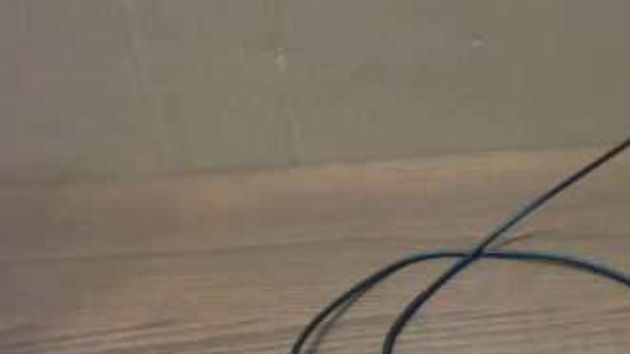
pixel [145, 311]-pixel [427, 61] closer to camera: pixel [145, 311]
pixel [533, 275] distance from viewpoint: 42.0 centimeters
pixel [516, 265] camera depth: 43.3 centimeters
